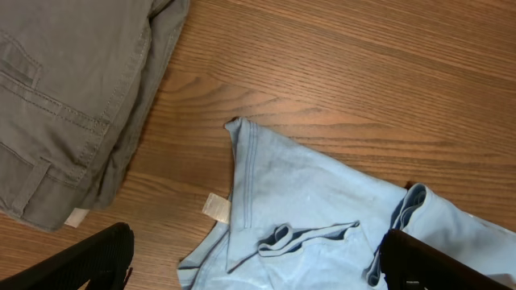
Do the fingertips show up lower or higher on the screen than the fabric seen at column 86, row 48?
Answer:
lower
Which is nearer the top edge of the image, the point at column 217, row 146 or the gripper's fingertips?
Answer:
the point at column 217, row 146
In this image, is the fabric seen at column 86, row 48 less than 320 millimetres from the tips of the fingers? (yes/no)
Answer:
yes
